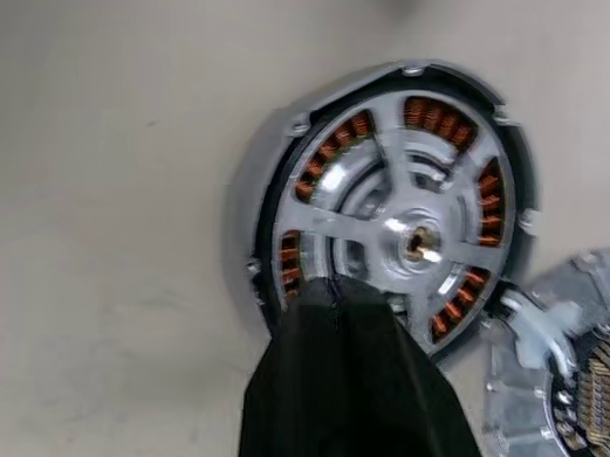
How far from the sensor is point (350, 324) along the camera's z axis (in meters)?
0.072

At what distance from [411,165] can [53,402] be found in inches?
4.55

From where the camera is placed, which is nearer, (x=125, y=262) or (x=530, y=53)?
(x=125, y=262)

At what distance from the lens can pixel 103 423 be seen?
0.124 m

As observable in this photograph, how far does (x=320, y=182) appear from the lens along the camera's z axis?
11.9 cm

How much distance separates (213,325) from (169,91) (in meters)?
0.066

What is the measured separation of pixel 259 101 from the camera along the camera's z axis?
12.8 centimetres

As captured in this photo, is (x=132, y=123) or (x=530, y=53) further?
(x=530, y=53)

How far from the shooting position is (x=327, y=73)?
5.32 inches

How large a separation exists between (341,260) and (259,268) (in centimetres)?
2.4

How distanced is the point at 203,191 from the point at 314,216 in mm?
31

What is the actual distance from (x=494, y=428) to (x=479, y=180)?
7.8cm

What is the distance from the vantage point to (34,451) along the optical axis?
4.63 inches

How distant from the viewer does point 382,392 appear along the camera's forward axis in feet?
0.199

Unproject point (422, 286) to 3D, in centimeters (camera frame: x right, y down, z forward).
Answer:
(3.5, 1.8, 13.9)

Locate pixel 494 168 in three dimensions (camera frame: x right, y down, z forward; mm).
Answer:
(56, -18, 142)

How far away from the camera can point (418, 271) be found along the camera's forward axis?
137 millimetres

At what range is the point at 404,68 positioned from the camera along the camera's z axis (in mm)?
120

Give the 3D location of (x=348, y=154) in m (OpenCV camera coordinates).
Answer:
(0.011, -0.019, 0.120)

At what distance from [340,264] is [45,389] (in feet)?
0.278
